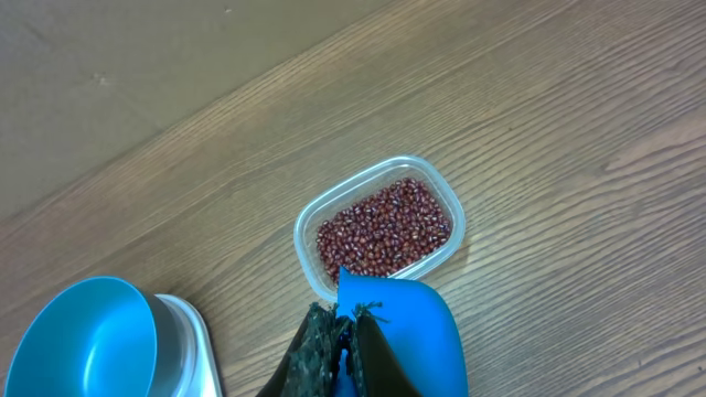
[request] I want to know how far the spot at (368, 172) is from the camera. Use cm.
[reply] 36.8 cm
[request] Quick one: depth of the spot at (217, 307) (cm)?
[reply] 43.3 cm
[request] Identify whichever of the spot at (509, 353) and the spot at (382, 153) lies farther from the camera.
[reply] The spot at (382, 153)
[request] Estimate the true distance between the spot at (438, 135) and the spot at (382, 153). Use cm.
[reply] 7.4 cm
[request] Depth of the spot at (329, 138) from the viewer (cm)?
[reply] 48.5 cm
